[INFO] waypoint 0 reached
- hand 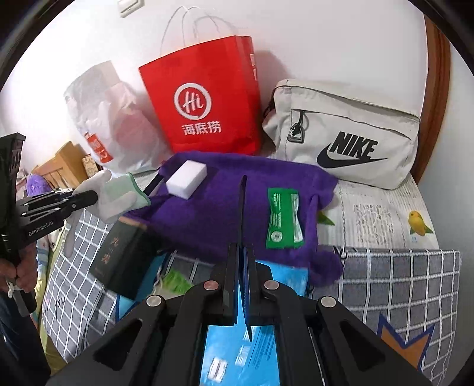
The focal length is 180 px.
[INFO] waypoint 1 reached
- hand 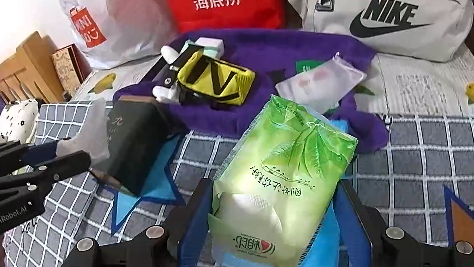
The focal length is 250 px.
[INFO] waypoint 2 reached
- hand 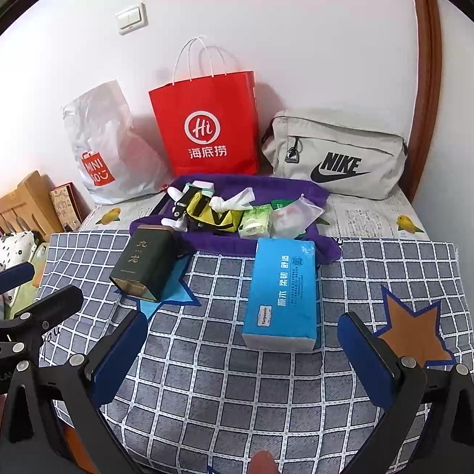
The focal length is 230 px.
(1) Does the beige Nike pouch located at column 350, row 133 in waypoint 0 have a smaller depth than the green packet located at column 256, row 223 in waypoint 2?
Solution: yes
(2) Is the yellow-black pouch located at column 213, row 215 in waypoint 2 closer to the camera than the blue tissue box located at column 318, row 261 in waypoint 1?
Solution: no
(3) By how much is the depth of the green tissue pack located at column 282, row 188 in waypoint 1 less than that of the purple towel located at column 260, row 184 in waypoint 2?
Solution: 39.9 cm
